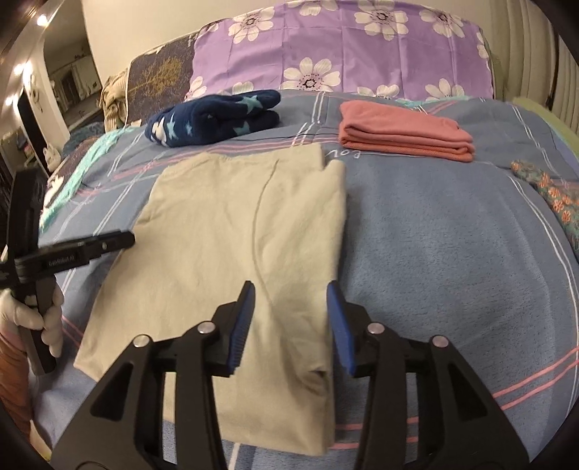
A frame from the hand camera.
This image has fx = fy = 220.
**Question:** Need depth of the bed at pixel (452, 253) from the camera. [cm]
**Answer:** 14.4 centimetres

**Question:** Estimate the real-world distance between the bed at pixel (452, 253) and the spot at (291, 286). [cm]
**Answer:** 13.1 centimetres

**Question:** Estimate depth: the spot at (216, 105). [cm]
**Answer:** 33.0 centimetres

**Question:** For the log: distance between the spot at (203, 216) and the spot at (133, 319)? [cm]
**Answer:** 12.6 centimetres

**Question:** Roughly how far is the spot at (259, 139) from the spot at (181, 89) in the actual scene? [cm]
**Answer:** 92.2 centimetres

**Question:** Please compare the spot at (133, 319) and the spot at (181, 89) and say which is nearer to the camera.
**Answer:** The spot at (133, 319)

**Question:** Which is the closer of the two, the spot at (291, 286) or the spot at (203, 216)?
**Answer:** The spot at (291, 286)

